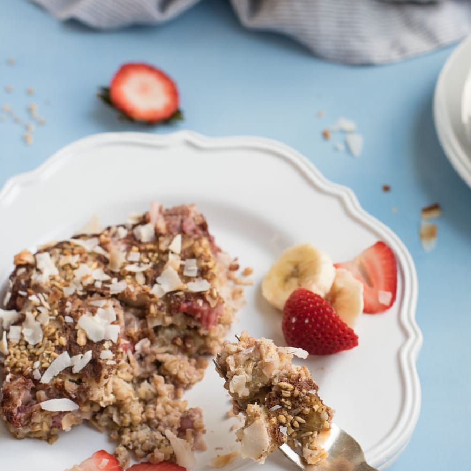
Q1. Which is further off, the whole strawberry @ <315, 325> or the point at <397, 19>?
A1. the point at <397, 19>

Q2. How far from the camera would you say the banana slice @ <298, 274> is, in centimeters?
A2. 60.6 centimeters

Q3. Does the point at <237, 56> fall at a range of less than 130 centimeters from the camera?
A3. yes

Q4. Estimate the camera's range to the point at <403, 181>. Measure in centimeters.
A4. 68.3 centimeters

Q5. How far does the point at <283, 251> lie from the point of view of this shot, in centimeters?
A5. 63.1 centimeters

